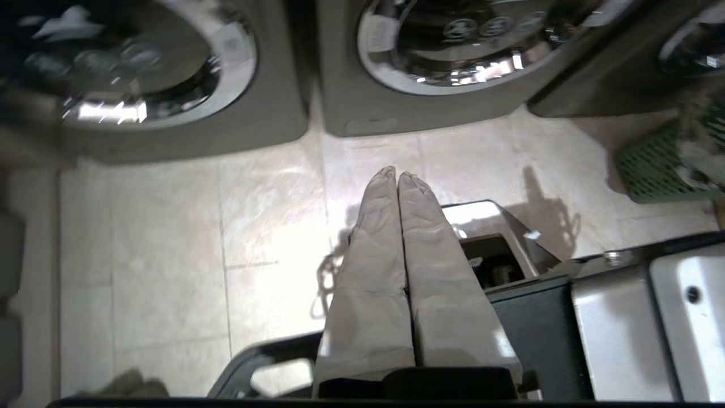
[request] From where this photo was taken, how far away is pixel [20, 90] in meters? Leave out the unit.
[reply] 0.700
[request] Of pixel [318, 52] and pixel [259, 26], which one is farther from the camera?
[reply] pixel [318, 52]
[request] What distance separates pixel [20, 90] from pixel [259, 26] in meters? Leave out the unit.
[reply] 0.478
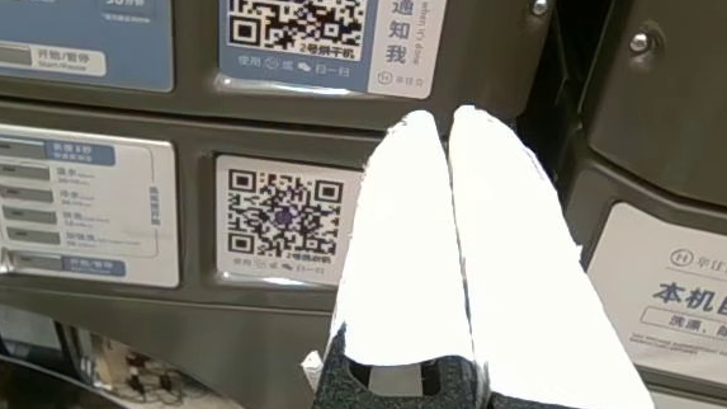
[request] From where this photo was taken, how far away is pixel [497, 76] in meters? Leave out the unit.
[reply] 0.406
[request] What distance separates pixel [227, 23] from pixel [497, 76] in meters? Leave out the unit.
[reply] 0.132
